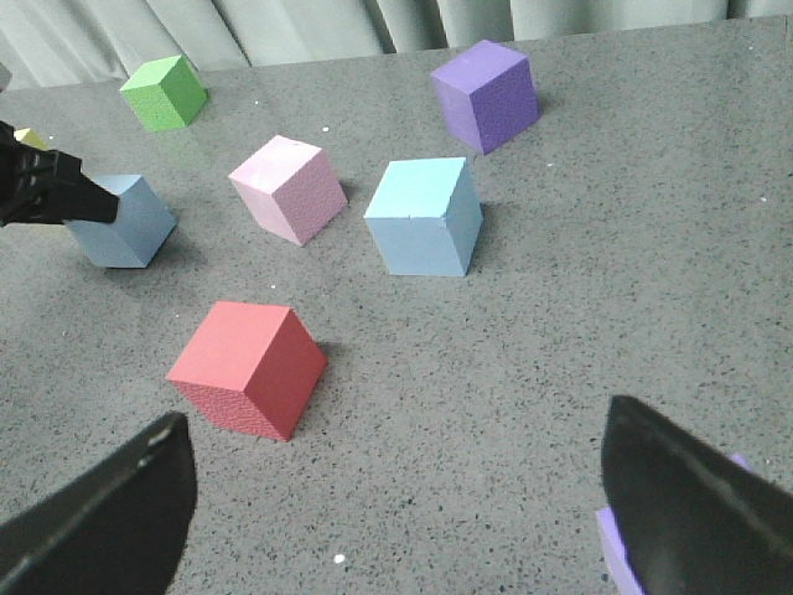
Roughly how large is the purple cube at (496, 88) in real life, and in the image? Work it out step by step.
Actual span ~ 8.3 cm
Edge pixels: (446, 121), (529, 68)
Span in the image = sqrt((529 - 446)**2 + (121 - 68)**2) = 98 px
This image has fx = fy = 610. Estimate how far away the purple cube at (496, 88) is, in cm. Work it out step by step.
Depth = focal length * actual span / span in the image = 610 * 8.3 / 98 = 51.7 cm
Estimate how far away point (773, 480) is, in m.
0.286
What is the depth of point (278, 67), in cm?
77.2
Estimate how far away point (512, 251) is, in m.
0.435
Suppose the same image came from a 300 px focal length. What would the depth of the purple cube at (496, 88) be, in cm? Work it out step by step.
Depth = focal length * actual span / span in the image = 300 * 8.3 / 98 = 25.4 cm
